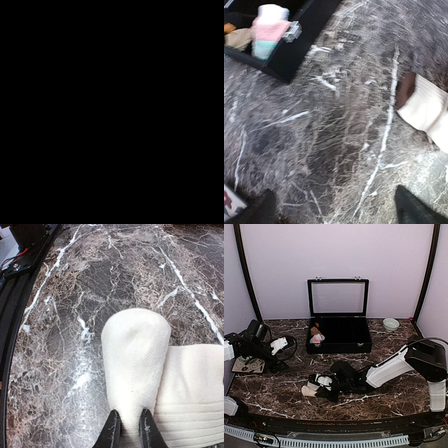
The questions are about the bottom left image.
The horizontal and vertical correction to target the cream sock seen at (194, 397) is 0.04 m right and 0.01 m up.
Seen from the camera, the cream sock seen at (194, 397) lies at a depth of 0.10 m.
